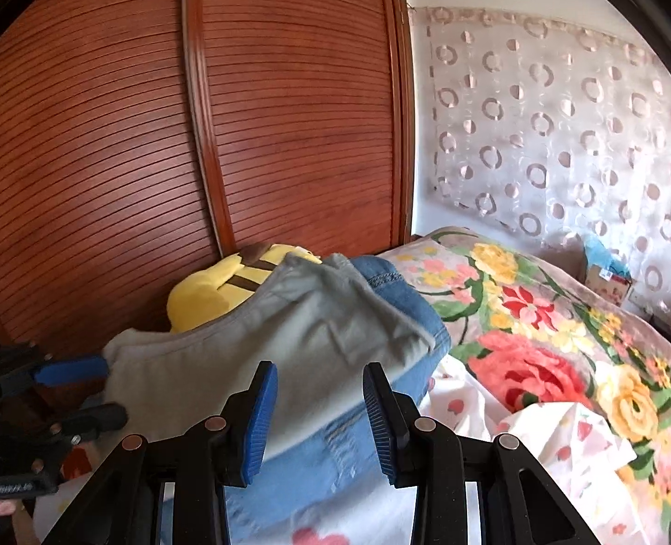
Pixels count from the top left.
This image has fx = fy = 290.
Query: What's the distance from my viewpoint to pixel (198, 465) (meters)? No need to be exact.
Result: 0.05 m or so.
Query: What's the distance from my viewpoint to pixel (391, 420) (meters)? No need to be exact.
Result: 0.08 m or so.
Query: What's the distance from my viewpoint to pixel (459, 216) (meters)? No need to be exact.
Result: 1.81 m or so.
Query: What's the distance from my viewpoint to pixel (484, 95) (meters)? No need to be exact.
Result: 1.32 m or so.
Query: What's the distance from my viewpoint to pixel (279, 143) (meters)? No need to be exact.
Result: 0.70 m or so.
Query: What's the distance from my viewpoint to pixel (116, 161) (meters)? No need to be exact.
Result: 0.46 m or so.
